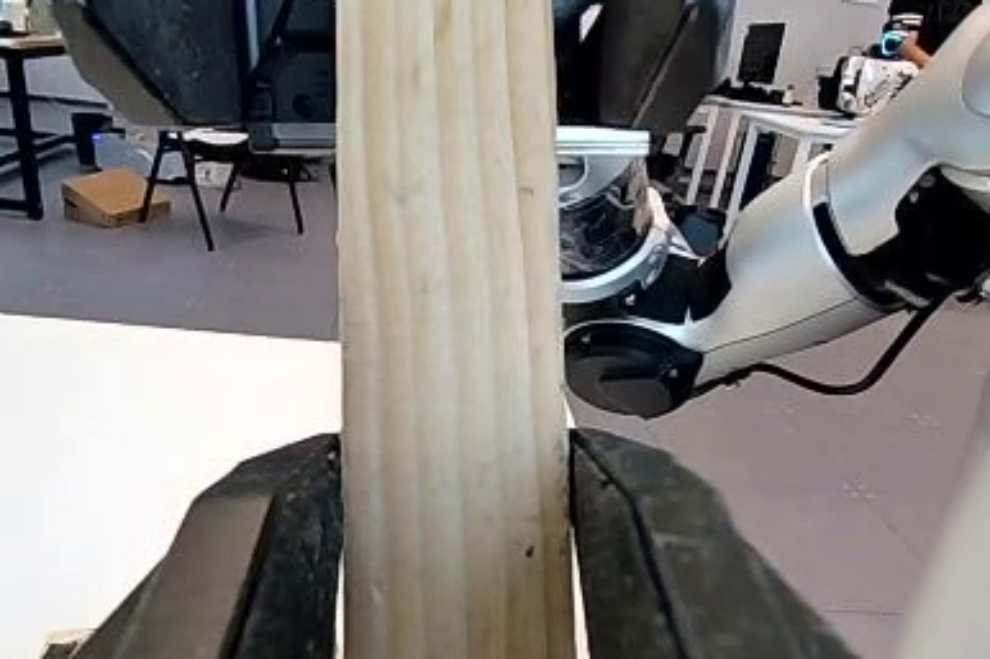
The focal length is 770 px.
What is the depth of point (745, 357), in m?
0.37
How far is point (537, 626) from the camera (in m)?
0.09
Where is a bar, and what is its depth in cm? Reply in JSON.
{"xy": [447, 378], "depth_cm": 9.3}
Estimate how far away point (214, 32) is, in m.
0.14
